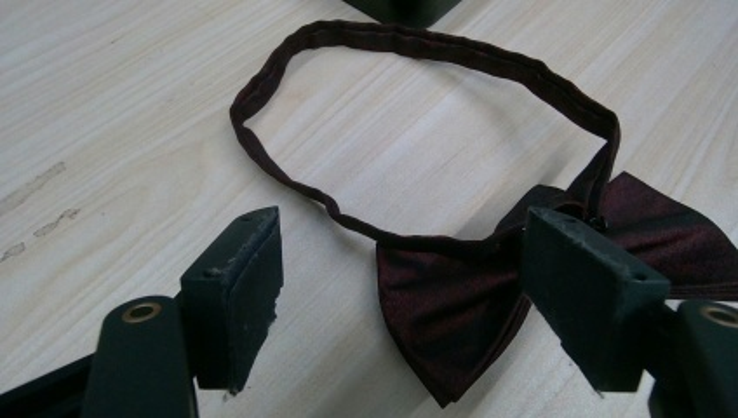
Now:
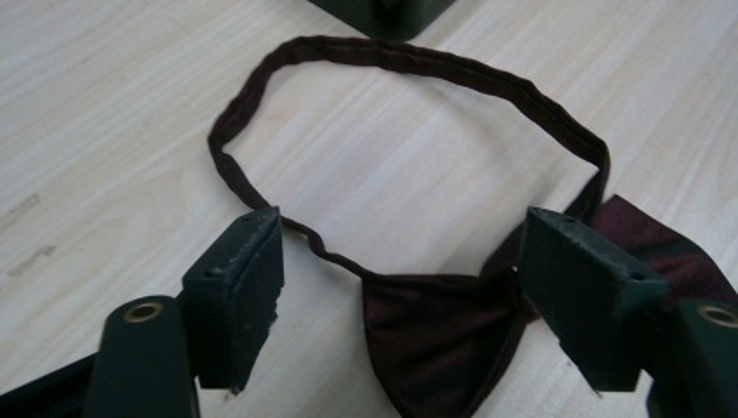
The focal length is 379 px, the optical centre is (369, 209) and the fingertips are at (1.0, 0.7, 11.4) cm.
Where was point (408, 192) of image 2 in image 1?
[421, 167]
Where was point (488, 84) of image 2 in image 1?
[500, 67]
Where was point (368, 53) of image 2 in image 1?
[384, 38]
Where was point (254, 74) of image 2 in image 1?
[276, 52]
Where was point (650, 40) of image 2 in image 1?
[657, 33]
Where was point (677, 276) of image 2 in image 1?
[687, 245]
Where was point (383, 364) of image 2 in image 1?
[397, 322]
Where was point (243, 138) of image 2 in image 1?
[263, 115]
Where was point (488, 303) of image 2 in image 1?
[501, 266]
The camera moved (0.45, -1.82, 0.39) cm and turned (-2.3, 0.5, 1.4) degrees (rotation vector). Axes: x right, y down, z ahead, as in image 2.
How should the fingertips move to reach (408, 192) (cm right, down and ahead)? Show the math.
Match in image 1: (421, 167)
Lens distortion: small
Corrected for the turn = (421, 167) rotated by (2.3, -0.5, -1.4) degrees = (417, 150)
Parallax in y = 150 - 192 = -42 px
Pixels from centre = 150 - 209 = -59 px
Depth = (focal length * move down - pixels from centre * move ahead) / parallax = (379 * (-1.82) - (-59) * 0.39) / (-42) = (-689.78 - (-23.01)) / (-42) = -666.77 / (-42) = 15.9 cm
Right of the camera = (x - centre x) * depth / focal length = (408 - 369) * 15.9 / 379 = 1.6 cm
Down from the camera = (y - centre y) * depth / focal length = (192 - 209) * 15.9 / 379 = -0.7 cm
Offset = (right, down, depth) - fingertips = (1.6, -0.7, 15.9) - (1.0, 0.7, 11.4) = (0.6, -1.4, 4.5) cm
Would closing now pinch that exact spot? no
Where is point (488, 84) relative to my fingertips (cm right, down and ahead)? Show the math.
Match in image 1: (500, 67)
Lens distortion: small
Corrected for the turn = (500, 67) rotated by (2.3, -0.5, -1.4) degrees = (495, 47)
Parallax in y = 47 - 84 = -37 px
Pixels from centre = 47 - 209 = -162 px
Depth = (focal length * move down - pixels from centre * move ahead) / parallax = (379 * (-1.82) - (-162) * 0.39) / (-37) = (-689.78 - (-63.18)) / (-37) = -626.6 / (-37) = 16.9 cm
Right of the camera = (x - centre x) * depth / focal length = (488 - 369) * 16.9 / 379 = 5.3 cm
Down from the camera = (y - centre y) * depth / focal length = (84 - 209) * 16.9 / 379 = -5.6 cm
Offset = (right, down, depth) - fingertips = (5.3, -5.6, 16.9) - (1.0, 0.7, 11.4) = (4.3, -6.3, 5.5) cm
Would closing now pinch that exact spot? no
